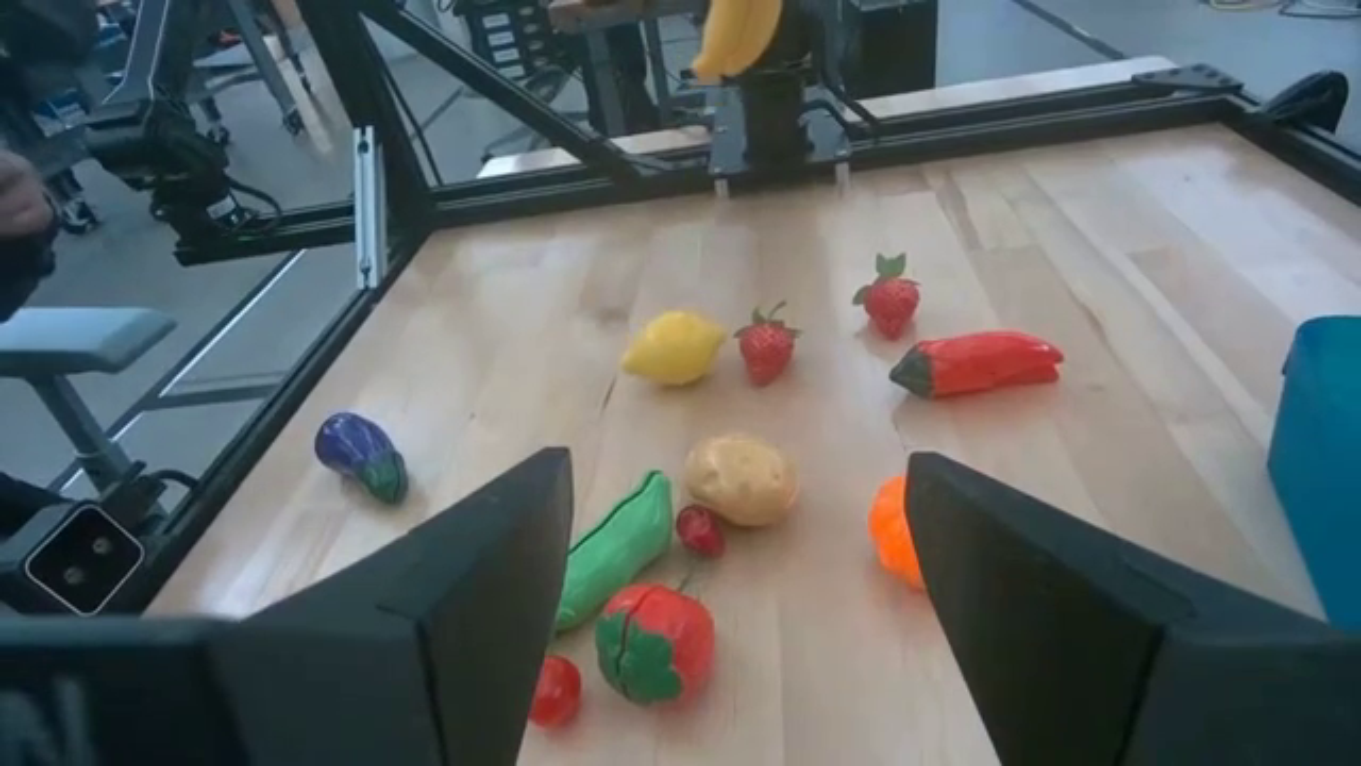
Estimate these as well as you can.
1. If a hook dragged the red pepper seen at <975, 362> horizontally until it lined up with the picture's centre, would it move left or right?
Left.
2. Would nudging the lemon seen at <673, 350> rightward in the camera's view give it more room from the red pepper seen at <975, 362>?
No.
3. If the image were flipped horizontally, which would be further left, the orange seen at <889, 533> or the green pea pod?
The orange.
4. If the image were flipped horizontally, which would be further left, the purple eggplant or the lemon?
The lemon.
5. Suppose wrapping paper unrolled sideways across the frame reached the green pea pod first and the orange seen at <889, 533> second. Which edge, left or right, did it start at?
Left.
